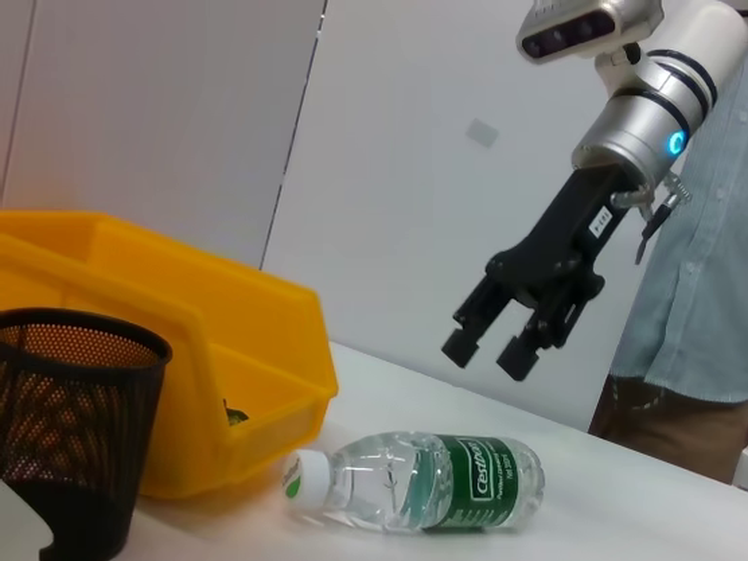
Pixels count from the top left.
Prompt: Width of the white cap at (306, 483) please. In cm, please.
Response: 2.9 centimetres.

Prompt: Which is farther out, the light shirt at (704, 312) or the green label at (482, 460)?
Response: The light shirt.

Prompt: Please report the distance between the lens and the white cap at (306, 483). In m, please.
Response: 0.474 metres.

